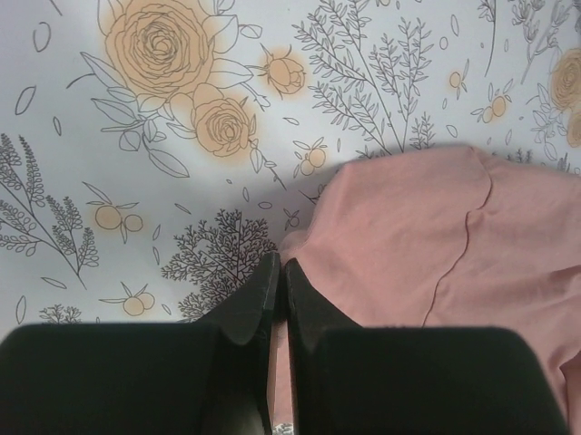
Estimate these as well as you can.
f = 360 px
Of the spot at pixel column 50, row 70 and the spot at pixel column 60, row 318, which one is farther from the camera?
the spot at pixel column 60, row 318
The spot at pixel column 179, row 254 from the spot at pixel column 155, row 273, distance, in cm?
roughly 1.5 cm
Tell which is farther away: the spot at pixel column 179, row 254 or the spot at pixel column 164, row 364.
the spot at pixel column 179, row 254
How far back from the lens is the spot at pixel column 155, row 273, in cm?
roughly 17.6 cm
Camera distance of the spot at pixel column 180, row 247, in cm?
roughly 17.7 cm
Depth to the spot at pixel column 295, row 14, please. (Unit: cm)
roughly 16.4 cm
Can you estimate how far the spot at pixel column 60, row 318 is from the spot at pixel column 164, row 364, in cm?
roughly 16.8 cm
